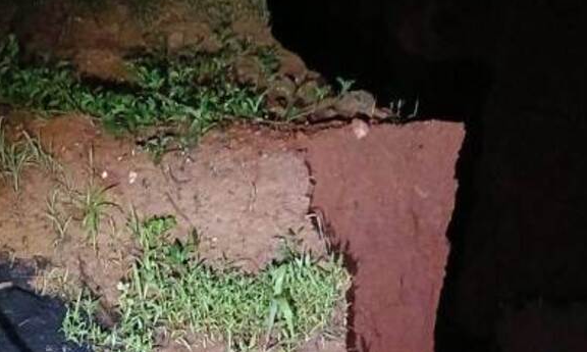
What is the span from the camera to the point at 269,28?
3.76 metres

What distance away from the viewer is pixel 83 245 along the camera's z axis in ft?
9.44

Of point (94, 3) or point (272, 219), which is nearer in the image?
point (272, 219)

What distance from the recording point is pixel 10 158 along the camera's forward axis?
304 centimetres

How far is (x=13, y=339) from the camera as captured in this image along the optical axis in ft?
8.62

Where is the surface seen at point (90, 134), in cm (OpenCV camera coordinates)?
(-67, -14, 317)

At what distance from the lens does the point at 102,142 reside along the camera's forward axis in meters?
3.14

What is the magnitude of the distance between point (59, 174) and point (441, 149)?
1258 mm

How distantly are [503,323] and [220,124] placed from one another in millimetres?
1829

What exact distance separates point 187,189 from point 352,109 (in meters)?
0.69

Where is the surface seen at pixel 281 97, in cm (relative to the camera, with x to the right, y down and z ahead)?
(-4, -27, 343)

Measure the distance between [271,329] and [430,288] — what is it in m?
0.94

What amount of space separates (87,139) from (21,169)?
238 mm

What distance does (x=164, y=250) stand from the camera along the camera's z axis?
2832 mm

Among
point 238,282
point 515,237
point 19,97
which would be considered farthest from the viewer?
point 515,237

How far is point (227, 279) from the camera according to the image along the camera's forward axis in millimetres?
2732

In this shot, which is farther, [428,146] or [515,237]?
[515,237]

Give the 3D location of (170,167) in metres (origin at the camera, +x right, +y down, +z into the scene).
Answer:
(-0.39, -0.03, 3.09)

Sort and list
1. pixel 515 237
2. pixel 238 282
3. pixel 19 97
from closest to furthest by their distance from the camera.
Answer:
pixel 238 282 < pixel 19 97 < pixel 515 237

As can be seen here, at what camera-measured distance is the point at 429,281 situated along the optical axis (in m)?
3.39

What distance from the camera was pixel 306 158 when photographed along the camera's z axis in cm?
315

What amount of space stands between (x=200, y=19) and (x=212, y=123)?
0.67 metres

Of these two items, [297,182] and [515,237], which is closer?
[297,182]
